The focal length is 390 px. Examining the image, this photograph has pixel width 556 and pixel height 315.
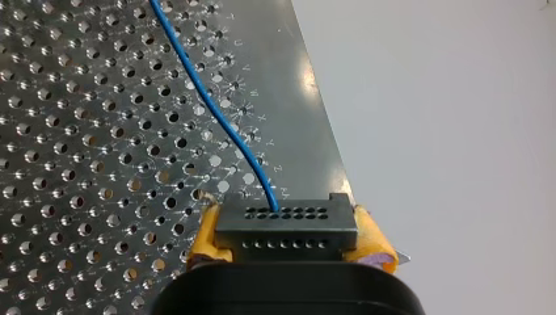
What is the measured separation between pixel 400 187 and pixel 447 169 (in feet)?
0.14

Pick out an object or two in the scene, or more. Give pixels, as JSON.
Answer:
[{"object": "black connector", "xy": [286, 226]}]

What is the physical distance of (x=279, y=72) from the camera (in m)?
0.30

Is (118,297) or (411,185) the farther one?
(411,185)

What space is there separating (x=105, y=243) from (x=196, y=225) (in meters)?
0.06

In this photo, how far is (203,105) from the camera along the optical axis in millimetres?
293

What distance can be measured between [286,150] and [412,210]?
0.380ft

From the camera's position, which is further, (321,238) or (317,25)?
(317,25)

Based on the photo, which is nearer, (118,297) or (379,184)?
(118,297)

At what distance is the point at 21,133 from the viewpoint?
0.908ft

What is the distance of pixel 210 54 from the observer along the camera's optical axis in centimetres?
30.0

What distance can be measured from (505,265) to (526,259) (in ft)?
0.07

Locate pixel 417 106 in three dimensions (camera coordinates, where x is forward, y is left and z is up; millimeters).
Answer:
(325, -113, 51)

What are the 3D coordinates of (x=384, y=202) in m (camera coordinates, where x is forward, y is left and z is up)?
(0.320, -0.085, -0.028)

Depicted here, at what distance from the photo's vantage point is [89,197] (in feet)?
0.92

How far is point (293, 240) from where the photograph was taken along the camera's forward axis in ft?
0.37

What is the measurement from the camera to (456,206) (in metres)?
0.33

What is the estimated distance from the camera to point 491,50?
1.100 ft
